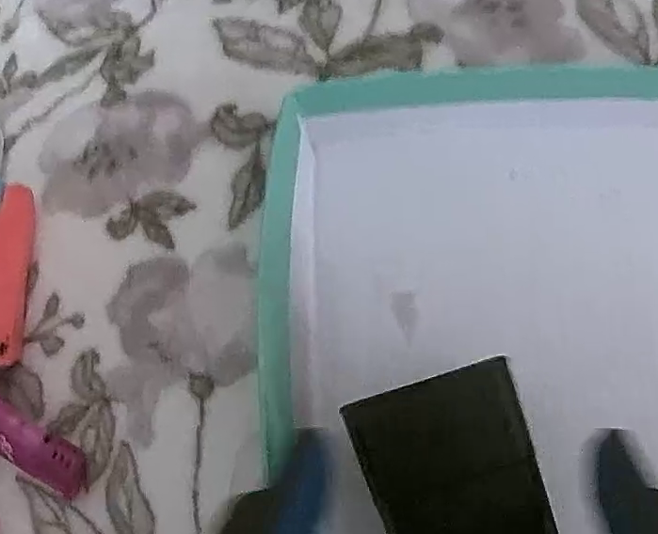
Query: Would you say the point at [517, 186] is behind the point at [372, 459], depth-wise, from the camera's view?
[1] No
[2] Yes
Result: 2
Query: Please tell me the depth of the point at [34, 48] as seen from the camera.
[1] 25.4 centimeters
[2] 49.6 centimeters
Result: 1
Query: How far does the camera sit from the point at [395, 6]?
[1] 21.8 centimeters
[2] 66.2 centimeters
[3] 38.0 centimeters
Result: 1
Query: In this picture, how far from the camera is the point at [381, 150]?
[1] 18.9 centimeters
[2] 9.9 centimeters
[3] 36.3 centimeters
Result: 1
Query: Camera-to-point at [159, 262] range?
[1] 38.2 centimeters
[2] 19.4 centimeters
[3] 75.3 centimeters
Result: 2
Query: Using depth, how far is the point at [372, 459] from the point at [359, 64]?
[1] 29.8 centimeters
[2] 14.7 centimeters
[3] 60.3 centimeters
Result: 2
